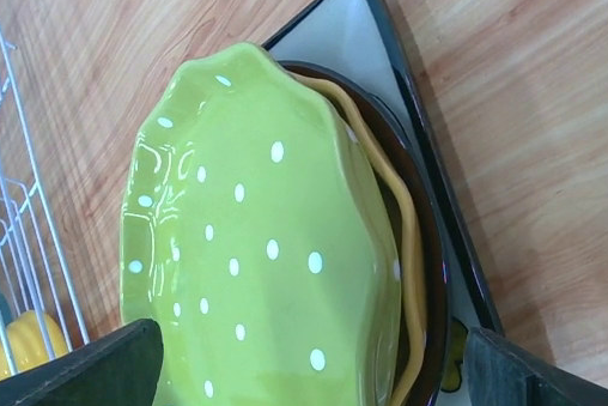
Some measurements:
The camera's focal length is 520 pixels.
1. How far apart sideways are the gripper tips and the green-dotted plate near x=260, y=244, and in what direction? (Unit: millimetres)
Looks like 23 millimetres left.
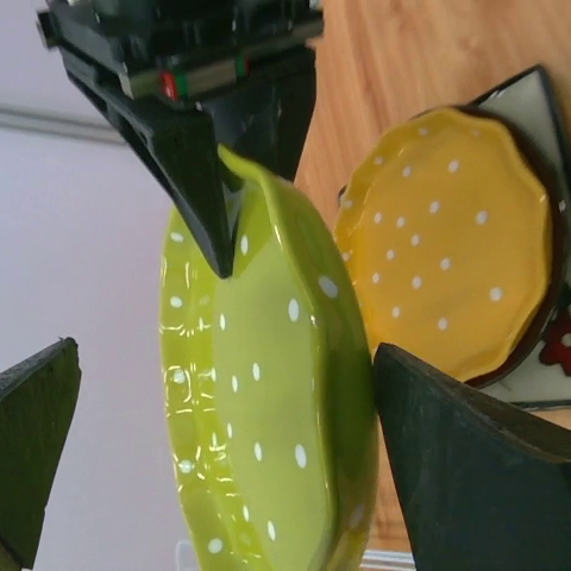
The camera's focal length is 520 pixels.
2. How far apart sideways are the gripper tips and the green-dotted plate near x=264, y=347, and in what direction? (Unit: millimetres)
Looks like 15 millimetres right.
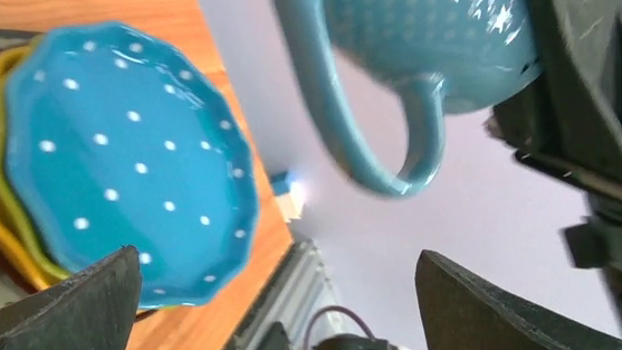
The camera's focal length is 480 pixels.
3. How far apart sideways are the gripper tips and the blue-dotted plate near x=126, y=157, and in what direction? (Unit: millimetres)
Looks like 102 millimetres left.
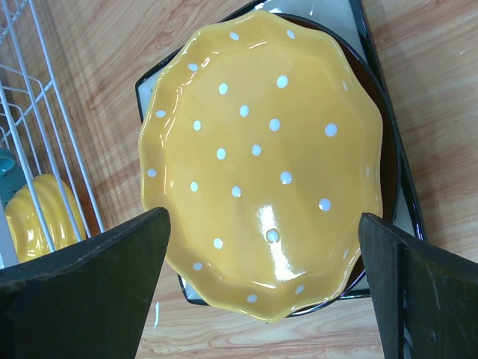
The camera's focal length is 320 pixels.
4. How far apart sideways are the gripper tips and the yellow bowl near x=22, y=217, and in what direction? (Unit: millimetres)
Looks like 258 millimetres left.
